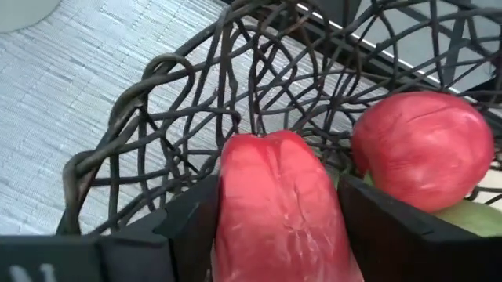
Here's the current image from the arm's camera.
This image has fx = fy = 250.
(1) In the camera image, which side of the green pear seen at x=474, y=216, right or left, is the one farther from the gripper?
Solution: right
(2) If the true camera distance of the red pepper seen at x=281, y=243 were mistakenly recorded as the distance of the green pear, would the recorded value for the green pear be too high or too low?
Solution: too low
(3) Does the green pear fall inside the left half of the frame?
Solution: no
